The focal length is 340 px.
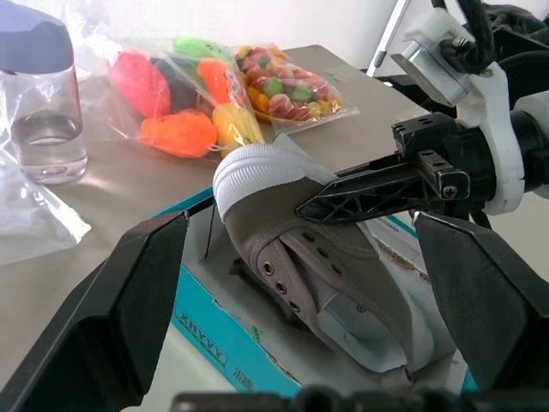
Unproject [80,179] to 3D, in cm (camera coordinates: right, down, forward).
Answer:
(-20.1, -2.8, 34.7)

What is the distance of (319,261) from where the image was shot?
188mm

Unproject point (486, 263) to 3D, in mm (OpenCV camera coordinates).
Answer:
(45, 12, 71)

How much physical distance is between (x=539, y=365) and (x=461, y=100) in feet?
0.49

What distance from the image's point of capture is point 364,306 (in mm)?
189

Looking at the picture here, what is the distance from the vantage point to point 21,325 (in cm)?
23.9

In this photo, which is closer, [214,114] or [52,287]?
[52,287]

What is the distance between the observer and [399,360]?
210mm

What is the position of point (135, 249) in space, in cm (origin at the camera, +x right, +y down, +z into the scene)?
(-2.9, 0.9, 7.2)

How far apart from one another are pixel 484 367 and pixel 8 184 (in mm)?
383

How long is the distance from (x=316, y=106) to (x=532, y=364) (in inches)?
18.26

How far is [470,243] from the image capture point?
7.6 cm

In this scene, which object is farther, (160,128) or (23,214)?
(160,128)

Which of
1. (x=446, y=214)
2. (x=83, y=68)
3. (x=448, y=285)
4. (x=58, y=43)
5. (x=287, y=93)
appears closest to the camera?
(x=448, y=285)

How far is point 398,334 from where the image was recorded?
193mm

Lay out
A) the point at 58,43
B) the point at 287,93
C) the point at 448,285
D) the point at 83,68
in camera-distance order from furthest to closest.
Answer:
the point at 287,93, the point at 83,68, the point at 58,43, the point at 448,285

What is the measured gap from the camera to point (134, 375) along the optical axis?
0.07 metres

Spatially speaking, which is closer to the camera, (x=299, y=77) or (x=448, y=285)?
(x=448, y=285)

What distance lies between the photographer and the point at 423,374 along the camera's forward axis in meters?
0.22

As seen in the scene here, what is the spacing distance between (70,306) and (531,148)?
0.21m

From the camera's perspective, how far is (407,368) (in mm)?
208

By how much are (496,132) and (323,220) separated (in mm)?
97

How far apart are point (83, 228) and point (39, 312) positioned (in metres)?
0.08
